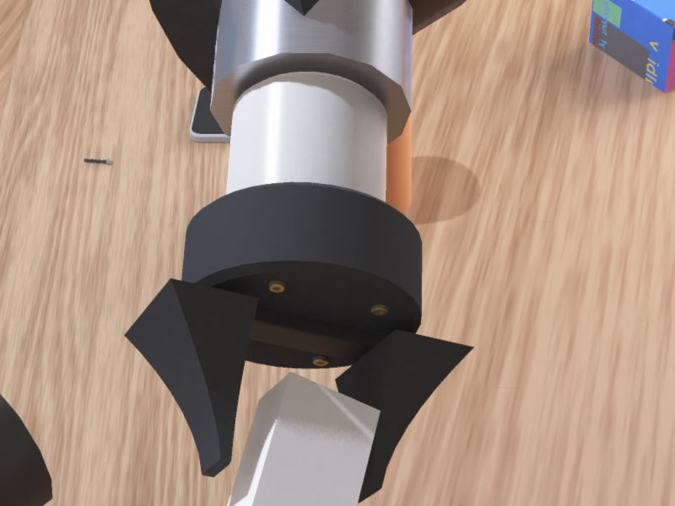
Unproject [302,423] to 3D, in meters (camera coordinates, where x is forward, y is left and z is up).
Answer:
(0.430, 0.010, -0.050)

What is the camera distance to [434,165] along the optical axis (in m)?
1.142

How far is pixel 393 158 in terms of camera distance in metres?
1.049

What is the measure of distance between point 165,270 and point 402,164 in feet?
0.616

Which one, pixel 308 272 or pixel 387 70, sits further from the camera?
pixel 387 70

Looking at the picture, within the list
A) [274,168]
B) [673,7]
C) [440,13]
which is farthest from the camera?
[673,7]

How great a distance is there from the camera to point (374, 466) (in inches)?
17.29

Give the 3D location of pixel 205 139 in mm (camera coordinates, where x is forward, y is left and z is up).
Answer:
(1169, 106, 91)

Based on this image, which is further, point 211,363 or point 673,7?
point 673,7

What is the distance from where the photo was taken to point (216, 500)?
899mm

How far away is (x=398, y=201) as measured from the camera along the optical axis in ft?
3.545

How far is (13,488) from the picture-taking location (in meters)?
0.735

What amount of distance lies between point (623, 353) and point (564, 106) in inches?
11.13

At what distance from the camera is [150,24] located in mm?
1306

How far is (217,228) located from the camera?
17.43 inches

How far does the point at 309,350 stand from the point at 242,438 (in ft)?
1.592

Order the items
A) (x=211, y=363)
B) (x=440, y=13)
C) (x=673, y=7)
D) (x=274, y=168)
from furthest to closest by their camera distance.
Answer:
1. (x=673, y=7)
2. (x=440, y=13)
3. (x=274, y=168)
4. (x=211, y=363)

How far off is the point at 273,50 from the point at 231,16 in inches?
1.18

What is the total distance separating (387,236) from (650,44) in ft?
2.641

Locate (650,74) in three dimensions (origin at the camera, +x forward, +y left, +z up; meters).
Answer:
(1.208, -0.259, 0.147)

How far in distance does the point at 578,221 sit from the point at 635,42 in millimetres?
205

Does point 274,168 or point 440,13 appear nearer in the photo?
point 274,168

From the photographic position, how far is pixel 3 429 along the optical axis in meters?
0.731
